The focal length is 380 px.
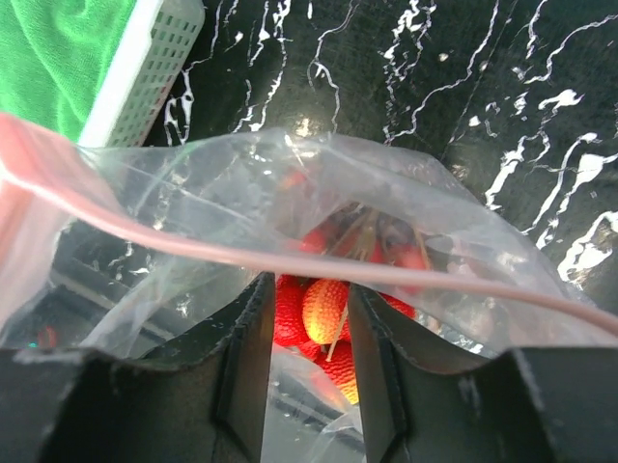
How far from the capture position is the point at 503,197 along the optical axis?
266 millimetres

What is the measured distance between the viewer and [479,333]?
0.284 meters

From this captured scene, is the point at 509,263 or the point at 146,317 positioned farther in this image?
the point at 146,317

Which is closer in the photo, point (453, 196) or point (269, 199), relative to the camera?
point (453, 196)

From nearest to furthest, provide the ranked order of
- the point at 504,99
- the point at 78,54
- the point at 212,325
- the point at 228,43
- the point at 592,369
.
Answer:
the point at 592,369
the point at 212,325
the point at 78,54
the point at 504,99
the point at 228,43

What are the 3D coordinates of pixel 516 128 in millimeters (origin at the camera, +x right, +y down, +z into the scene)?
(138, -73, 255)

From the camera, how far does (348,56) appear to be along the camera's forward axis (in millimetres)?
274

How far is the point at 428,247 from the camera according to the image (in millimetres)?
280

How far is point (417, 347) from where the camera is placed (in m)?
0.080

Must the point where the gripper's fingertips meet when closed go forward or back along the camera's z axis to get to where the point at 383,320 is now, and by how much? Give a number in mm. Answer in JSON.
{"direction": "back", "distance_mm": 52}

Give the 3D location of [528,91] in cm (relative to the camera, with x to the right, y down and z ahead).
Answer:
(14.3, -9.6, 24.8)

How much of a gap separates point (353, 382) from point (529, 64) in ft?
0.775

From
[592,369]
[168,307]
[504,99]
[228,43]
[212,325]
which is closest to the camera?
[592,369]

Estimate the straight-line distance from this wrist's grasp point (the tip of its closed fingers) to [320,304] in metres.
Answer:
0.078

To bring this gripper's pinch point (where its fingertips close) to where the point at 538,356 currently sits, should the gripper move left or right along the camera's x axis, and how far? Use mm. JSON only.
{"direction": "right", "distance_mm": 22}

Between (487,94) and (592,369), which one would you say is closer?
(592,369)

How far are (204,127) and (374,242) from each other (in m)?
0.172

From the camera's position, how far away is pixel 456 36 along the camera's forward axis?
252 mm

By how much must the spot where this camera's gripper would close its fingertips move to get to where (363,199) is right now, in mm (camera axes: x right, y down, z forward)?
(40, -47, 139)

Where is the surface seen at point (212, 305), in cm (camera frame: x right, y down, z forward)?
(-9.4, 6.6, 35.6)

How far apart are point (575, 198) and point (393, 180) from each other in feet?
0.401

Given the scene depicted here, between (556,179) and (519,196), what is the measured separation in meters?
0.025

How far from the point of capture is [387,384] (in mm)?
75

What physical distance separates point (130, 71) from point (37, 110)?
0.096 meters

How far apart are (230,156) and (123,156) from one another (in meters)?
0.086

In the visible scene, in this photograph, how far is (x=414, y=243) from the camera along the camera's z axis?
28.1 centimetres

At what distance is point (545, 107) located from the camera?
9.73 inches
